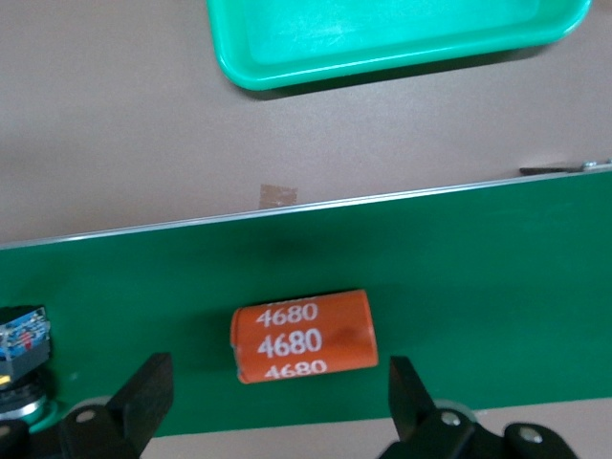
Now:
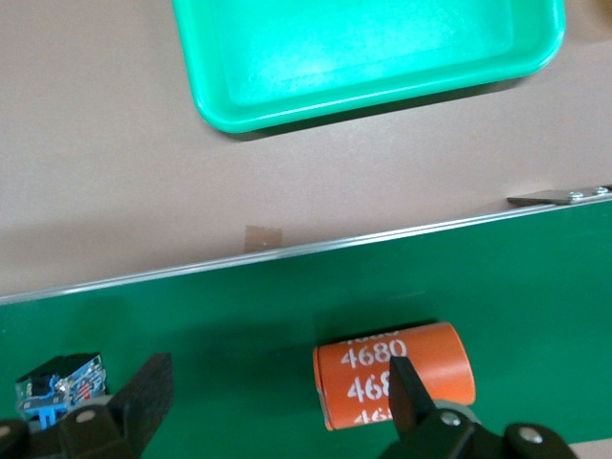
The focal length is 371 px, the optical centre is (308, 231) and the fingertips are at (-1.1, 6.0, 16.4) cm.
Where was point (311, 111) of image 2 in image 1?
[330, 71]
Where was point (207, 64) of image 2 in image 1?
[230, 20]
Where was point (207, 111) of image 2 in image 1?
[229, 67]
